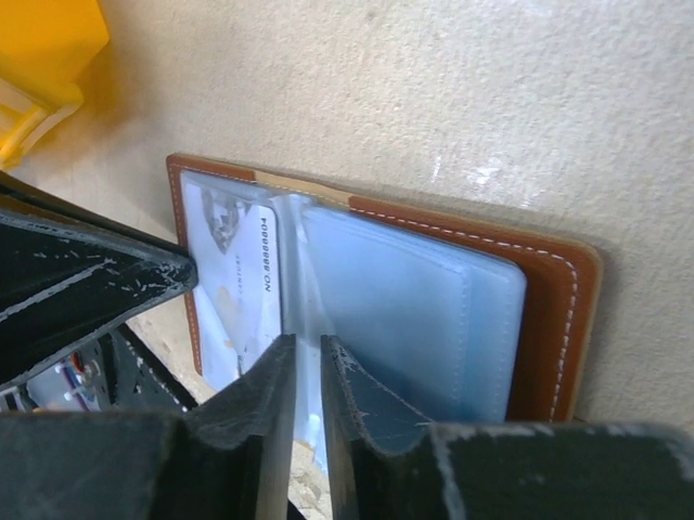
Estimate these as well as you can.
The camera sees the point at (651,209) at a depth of 0.08 meters.
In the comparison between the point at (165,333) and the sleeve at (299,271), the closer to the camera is the sleeve at (299,271).
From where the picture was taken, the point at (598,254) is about 0.09 meters away.
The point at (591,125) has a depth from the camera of 0.08 meters.
